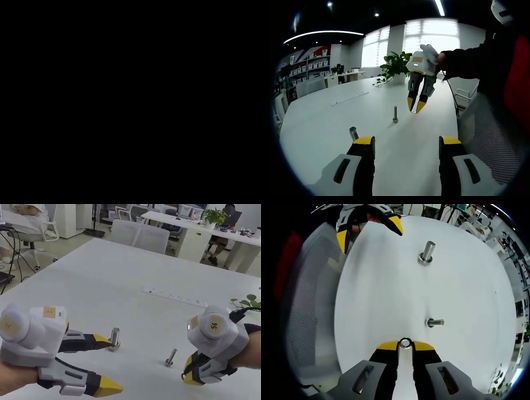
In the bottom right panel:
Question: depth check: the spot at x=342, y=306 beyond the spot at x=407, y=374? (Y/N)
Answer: Y

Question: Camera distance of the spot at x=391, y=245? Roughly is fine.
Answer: 9 in

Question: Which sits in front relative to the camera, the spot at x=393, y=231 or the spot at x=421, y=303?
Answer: the spot at x=421, y=303

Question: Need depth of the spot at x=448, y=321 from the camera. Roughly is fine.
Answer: 7 in

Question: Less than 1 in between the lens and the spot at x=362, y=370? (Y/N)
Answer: N

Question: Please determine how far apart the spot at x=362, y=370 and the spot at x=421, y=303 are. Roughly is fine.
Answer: 6 in

